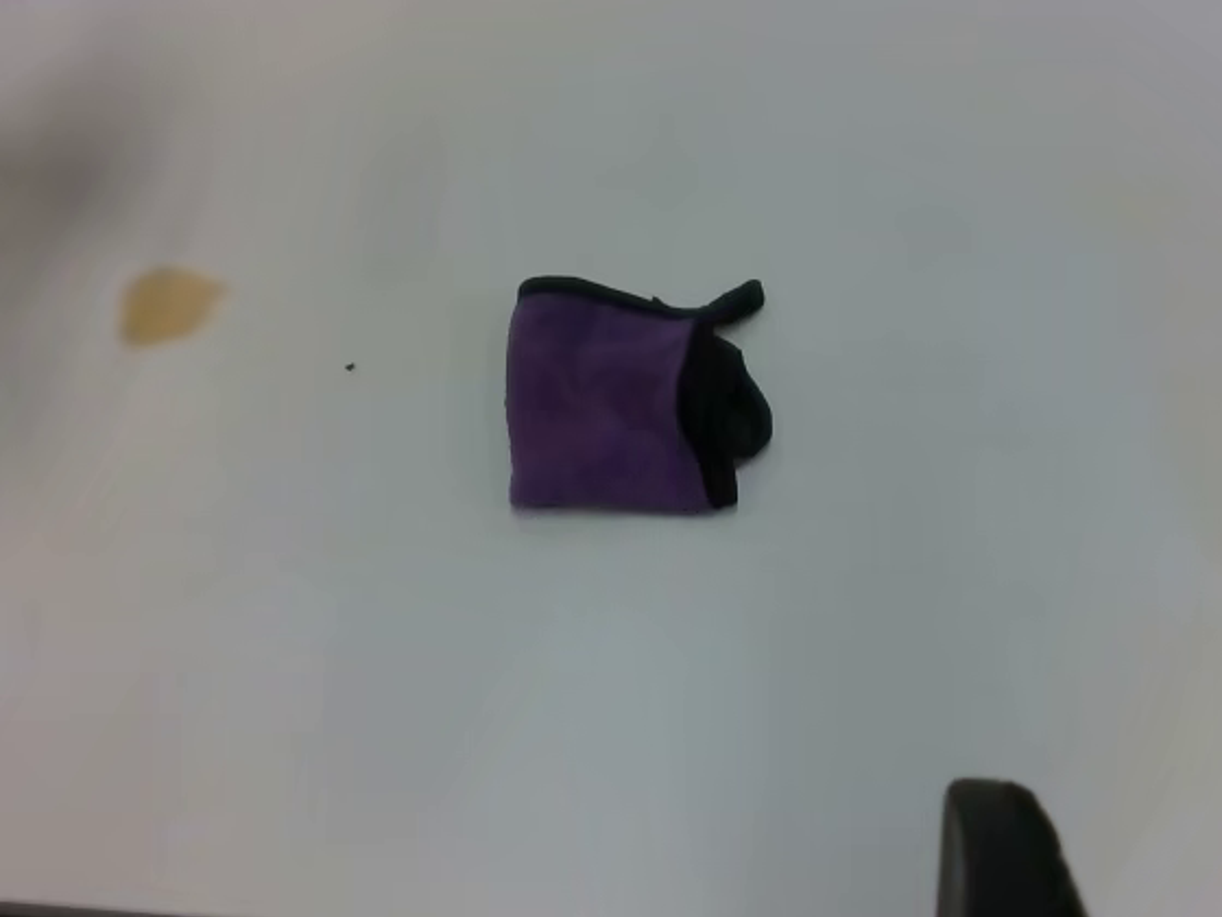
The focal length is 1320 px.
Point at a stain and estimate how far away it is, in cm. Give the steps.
Pixel: (171, 302)
Edges: (123, 306), (214, 306)
Size in pixels = 214 - 123 = 91 px
Physical size ≈ 4.1 cm
Depth = focal length × physical size / size in pixels = 1320 × 4.1 / 91 = 59.5 cm
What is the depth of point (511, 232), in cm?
63.9
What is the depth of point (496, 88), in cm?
69.2
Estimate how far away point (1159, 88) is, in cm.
70.8
